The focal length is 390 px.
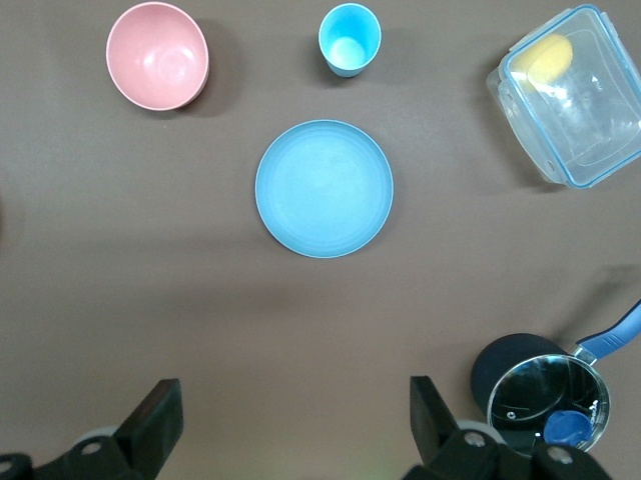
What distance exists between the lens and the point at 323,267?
1.979 feet

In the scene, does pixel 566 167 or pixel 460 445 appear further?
pixel 566 167

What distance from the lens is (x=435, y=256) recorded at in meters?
0.595

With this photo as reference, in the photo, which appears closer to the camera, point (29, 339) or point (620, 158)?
point (620, 158)

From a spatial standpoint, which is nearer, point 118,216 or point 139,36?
point 139,36

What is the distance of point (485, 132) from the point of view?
0.563m

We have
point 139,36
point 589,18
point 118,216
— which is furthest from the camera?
point 118,216

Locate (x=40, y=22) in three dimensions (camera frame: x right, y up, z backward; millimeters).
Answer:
(-407, 316, -554)

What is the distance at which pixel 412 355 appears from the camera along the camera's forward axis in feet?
2.039

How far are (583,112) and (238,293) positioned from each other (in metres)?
0.551

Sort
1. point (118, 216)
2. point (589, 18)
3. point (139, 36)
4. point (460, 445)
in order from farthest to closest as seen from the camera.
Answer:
point (118, 216) → point (139, 36) → point (589, 18) → point (460, 445)

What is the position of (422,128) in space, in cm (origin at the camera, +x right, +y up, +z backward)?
(14.5, 16.6, -56.7)

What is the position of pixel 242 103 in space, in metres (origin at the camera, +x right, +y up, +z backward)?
(-0.118, 0.203, -0.567)

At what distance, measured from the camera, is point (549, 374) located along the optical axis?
0.546 metres

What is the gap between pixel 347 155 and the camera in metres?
0.569

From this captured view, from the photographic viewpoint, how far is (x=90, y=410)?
64.7 centimetres

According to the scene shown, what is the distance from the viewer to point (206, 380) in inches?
24.88

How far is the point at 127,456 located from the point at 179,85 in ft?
1.821

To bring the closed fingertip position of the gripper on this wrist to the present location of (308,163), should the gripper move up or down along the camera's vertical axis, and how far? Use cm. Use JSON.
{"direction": "up", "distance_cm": 17.5}

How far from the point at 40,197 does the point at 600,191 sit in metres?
0.850

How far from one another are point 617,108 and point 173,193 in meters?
0.629

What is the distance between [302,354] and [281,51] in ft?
1.513

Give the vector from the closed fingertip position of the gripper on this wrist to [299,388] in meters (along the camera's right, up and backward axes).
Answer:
(-0.027, -0.181, -0.469)

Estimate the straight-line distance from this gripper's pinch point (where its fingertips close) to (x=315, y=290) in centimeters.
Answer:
44.5

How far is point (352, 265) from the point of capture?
601 millimetres

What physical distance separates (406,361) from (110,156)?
56.0 centimetres

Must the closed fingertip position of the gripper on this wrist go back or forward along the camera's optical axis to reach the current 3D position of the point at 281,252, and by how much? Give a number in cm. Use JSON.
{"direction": "forward", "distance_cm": 43.8}
